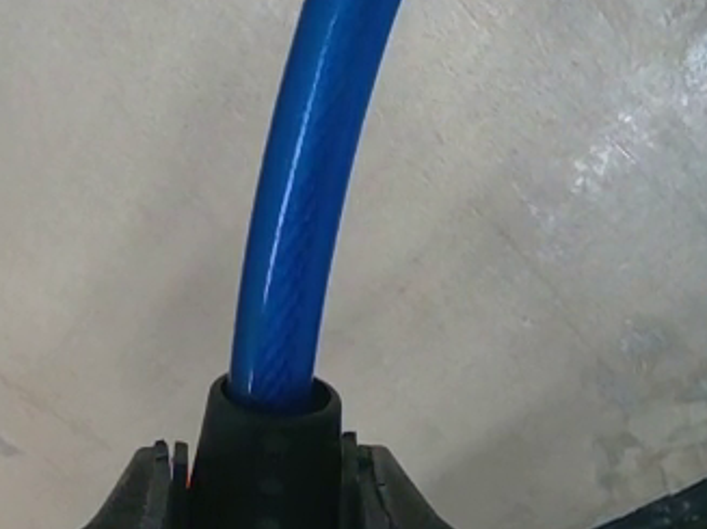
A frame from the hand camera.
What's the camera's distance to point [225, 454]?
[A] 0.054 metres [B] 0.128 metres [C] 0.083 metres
B
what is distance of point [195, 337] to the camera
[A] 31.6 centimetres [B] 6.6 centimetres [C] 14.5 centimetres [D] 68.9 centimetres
A
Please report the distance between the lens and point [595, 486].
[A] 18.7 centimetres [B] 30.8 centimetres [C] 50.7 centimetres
B
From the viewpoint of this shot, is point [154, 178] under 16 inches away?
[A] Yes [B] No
A
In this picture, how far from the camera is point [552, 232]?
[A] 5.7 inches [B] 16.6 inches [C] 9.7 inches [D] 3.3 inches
C
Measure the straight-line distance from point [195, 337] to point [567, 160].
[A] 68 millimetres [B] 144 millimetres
B
